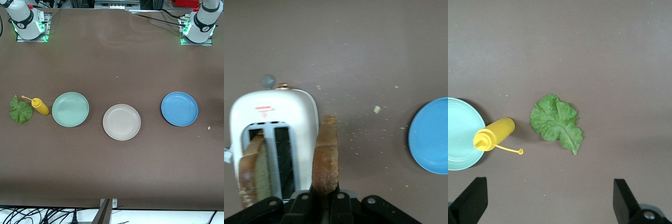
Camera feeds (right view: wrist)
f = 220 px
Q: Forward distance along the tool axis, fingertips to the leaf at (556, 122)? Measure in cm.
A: Around 39.2 cm.
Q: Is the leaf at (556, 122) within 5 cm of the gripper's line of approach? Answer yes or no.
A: Yes.
